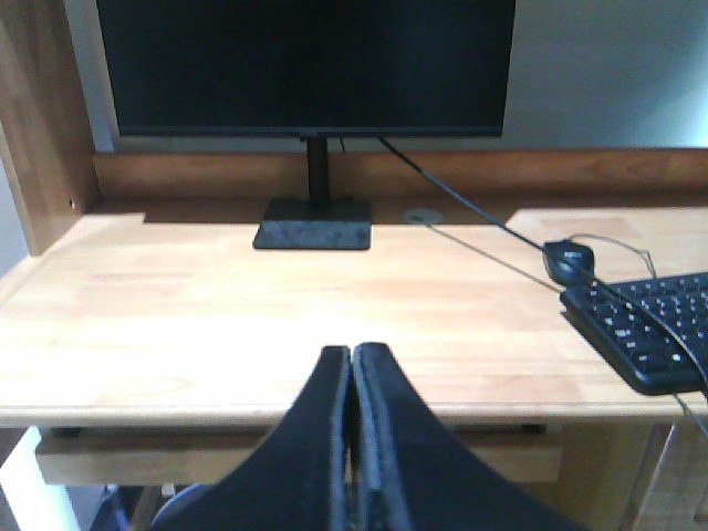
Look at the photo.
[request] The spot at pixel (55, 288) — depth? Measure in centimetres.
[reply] about 71.3 cm
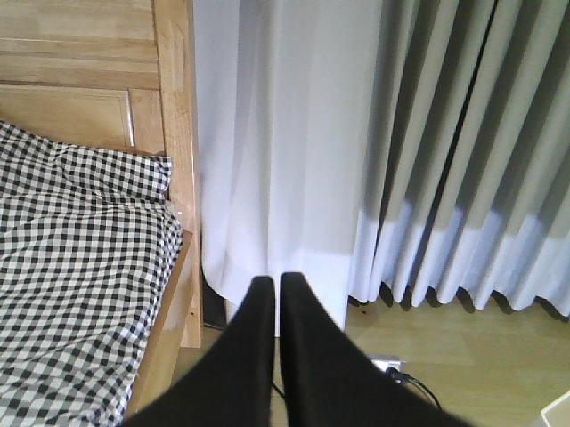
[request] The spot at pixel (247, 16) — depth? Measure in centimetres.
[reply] about 97.7 cm
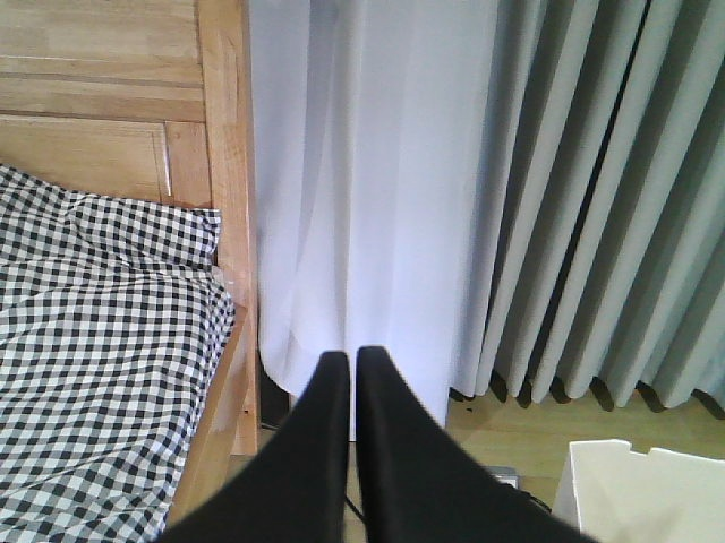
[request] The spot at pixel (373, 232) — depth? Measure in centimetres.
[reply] about 104.1 cm
